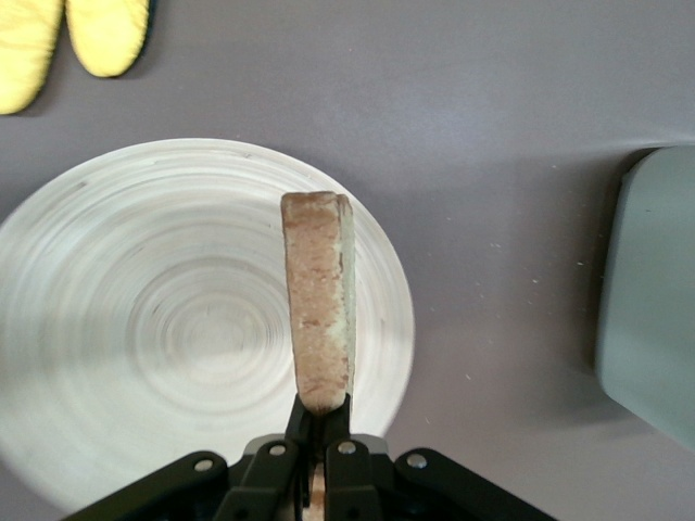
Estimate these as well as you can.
For this image, determine the depth of the point at column 525, row 282.
A. 272 millimetres B. 387 millimetres
B.

For this image, determine the depth of the point at column 415, row 89.
A. 71 millimetres B. 152 millimetres C. 706 millimetres D. 328 millimetres
D.

For this image, determine the depth of the point at column 348, row 368.
A. 139 millimetres B. 97 millimetres
A.

For this image, determine the depth of the point at column 148, row 106.
A. 451 millimetres B. 292 millimetres
B.

For this image, determine the depth of the point at column 292, row 110.
A. 197 millimetres B. 313 millimetres C. 496 millimetres D. 124 millimetres
B.

